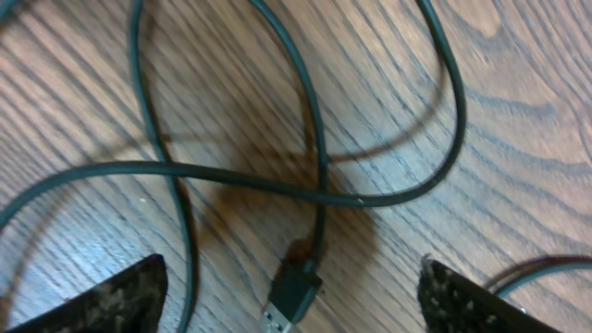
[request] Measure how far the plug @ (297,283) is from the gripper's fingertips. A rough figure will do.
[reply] ~2 centimetres
